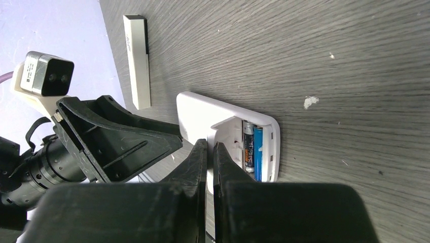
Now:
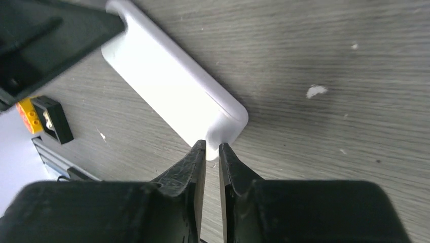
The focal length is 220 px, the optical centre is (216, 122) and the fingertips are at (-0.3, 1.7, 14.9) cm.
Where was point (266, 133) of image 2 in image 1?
[279, 146]
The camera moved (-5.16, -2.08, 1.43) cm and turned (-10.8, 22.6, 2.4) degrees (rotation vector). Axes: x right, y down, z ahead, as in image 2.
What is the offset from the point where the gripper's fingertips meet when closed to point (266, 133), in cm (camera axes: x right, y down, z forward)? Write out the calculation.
Match in image 1: (279, 146)
Lens distortion: small
Without the rotation = (279, 146) rotated by (10.8, -22.6, -2.4) degrees = (190, 103)
Parallax in x = 190 - 266 = -76 px
Pixels from centre = 190 - 216 = -26 px
Depth = (focal length · move right - pixels from centre · move ahead) / parallax = (220 · (-5.16) - (-26) · 1.43) / (-76) = (-1135.2 - (-37.18)) / (-76) = -1098.02 / (-76) = 14.4 cm
Right of the camera = (x - centre x) · depth / focal length = (266 - 216) · 14.4 / 220 = 3.3 cm
Down from the camera = (y - centre y) · depth / focal length = (133 - 122) · 14.4 / 220 = 0.7 cm
Offset = (right, down, depth) - fingertips = (3.3, 0.7, 14.4) - (-0.3, 1.7, 14.9) = (3.6, -1.0, -0.5) cm
If I closed now, would that point be between the fingertips? maybe
